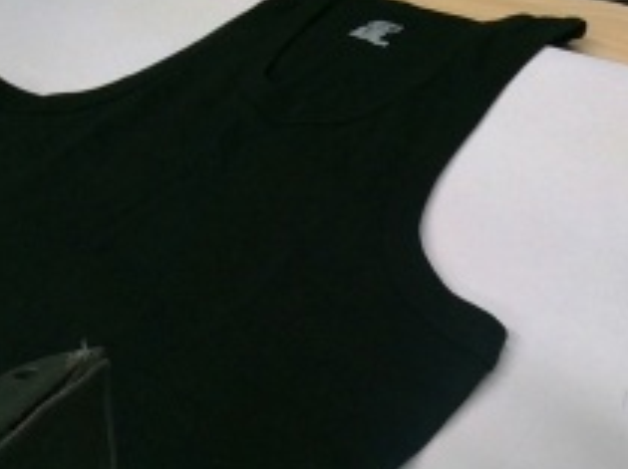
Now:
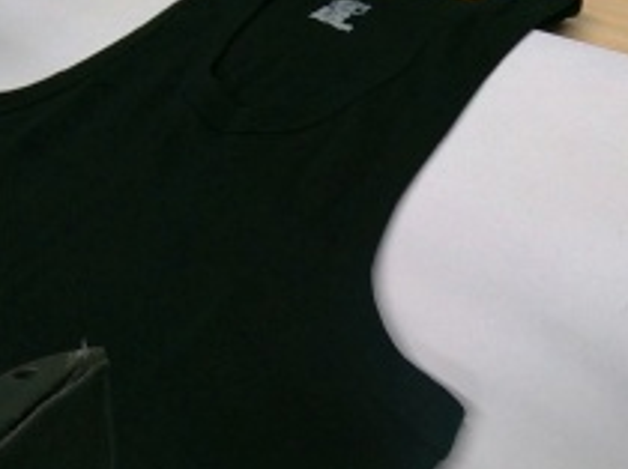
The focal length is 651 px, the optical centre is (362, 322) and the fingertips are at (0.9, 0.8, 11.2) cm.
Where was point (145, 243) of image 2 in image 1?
[213, 211]
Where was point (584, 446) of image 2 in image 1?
[609, 359]
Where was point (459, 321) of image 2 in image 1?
[496, 266]
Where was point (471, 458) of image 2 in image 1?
[513, 371]
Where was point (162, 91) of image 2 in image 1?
[222, 91]
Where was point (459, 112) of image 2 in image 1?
[486, 108]
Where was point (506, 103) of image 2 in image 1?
[527, 101]
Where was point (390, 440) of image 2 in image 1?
[443, 356]
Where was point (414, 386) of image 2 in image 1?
[462, 315]
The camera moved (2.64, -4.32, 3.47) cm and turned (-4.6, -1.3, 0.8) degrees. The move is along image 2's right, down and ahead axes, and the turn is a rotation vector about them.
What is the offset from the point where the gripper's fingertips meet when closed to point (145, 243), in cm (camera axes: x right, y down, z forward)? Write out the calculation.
In image 1: (213, 211)
Lens distortion: small
With the camera's turn undone = (213, 211) rotated by (4.6, 1.3, -0.8) degrees = (224, 159)
Parallax in y = 159 - 243 = -84 px
Pixels from centre = 159 - 322 = -163 px
Depth = (focal length * move down - pixels from centre * move ahead) / parallax = (651 * (-4.32) - (-163) * 3.47) / (-84) = (-2812.32 - (-565.61)) / (-84) = -2246.71 / (-84) = 26.7 cm
Right of the camera = (x - centre x) * depth / focal length = (145 - 362) * 26.7 / 651 = -8.9 cm
Down from the camera = (y - centre y) * depth / focal length = (243 - 322) * 26.7 / 651 = -3.2 cm
From the fingertips = (right, down, depth) - fingertips = (-8.9, -3.2, 26.7) - (0.9, 0.8, 11.2) = (-9.8, -4.0, 15.5) cm
Between the fingers? no
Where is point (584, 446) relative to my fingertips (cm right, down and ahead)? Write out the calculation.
In image 1: (609, 359)
Lens distortion: small
With the camera's turn undone = (609, 359) rotated by (4.6, 1.3, -0.8) degrees = (626, 303)
Parallax in y = 303 - 446 = -143 px
Pixels from centre = 303 - 322 = -19 px
Depth = (focal length * move down - pixels from centre * move ahead) / parallax = (651 * (-4.32) - (-19) * 3.47) / (-143) = (-2812.32 - (-65.93)) / (-143) = -2746.39 / (-143) = 19.2 cm
Right of the camera = (x - centre x) * depth / focal length = (584 - 362) * 19.2 / 651 = 6.5 cm
Down from the camera = (y - centre y) * depth / focal length = (446 - 322) * 19.2 / 651 = 3.7 cm
From the fingertips = (right, down, depth) - fingertips = (6.5, 3.7, 19.2) - (0.9, 0.8, 11.2) = (5.6, 2.9, 8.0) cm
Between the fingers? no
